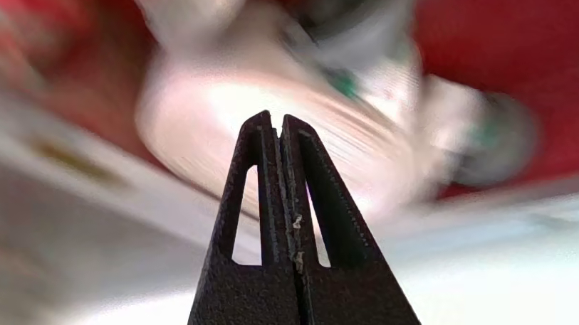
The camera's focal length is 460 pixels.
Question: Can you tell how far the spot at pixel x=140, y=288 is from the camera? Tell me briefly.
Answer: About 78.3 cm.

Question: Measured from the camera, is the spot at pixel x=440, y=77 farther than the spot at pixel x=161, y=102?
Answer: yes

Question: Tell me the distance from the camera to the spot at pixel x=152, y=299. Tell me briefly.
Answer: About 83.6 cm from the camera.

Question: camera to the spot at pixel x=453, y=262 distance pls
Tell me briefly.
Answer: The spot at pixel x=453, y=262 sits about 45.5 cm away.

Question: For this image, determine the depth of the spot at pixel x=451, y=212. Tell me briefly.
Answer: 45.9 cm from the camera.

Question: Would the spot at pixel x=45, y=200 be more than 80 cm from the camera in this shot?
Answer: no

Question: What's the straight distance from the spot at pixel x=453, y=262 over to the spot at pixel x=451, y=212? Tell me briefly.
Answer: Somewhere around 4.7 cm.

